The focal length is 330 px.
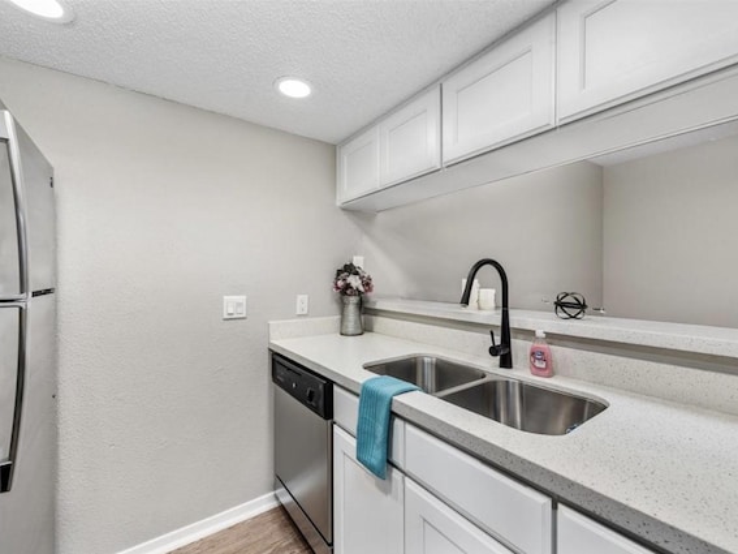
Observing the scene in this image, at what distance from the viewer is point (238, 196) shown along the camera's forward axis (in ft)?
6.08

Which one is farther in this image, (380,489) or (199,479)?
(199,479)

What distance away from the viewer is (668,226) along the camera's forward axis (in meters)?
2.15

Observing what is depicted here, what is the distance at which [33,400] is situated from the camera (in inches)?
42.8

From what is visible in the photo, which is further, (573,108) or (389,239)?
(389,239)

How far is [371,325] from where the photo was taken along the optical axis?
90.3 inches

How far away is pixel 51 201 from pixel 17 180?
477 millimetres

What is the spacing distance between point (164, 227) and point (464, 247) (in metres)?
1.97

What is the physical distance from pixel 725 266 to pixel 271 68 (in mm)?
2575

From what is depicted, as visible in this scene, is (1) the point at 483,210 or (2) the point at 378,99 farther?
(1) the point at 483,210

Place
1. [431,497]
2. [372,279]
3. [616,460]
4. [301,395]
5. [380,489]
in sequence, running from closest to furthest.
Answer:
1. [616,460]
2. [431,497]
3. [380,489]
4. [301,395]
5. [372,279]

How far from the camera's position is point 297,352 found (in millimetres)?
1686

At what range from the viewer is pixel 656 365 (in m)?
1.08

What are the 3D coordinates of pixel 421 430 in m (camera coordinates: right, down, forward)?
(0.16, 0.47, 1.01)

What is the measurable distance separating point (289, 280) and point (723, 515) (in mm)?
1875

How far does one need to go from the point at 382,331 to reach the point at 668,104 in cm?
170

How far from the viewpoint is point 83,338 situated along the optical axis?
1451 mm

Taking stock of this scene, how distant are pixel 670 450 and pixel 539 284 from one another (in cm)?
191

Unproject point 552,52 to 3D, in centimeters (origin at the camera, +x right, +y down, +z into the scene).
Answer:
(59, -72, 106)

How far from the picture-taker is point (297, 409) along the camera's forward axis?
5.42 ft

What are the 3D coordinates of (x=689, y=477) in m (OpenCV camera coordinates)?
(0.64, 0.40, 0.67)

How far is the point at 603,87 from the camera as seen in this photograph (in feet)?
3.15

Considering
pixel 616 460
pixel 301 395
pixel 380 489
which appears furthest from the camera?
pixel 301 395
